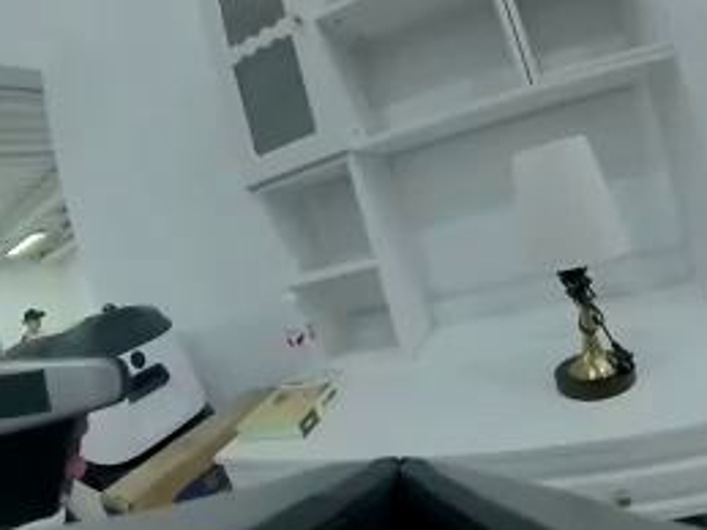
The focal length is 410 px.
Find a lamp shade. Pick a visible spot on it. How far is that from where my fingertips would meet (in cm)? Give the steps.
Where the fingertips would meet: at (369, 451), depth ≈ 10.7 cm
Lamp shade: at (569, 222), depth ≈ 53.7 cm
Ahead = object depth - fingertip depth = 53.7 - 10.7 = 43.0 cm
Right of the fingertips ≈ 24.5 cm
Down from the fingertips ≈ -10.1 cm
Straight-line distance = √(ahead² + right² + down²) = √(43.0² + 24.5² + (-10.1)²) = 50.5 cm
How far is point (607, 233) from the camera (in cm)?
53.0
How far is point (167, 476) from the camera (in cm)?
85.2
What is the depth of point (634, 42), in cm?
81.9
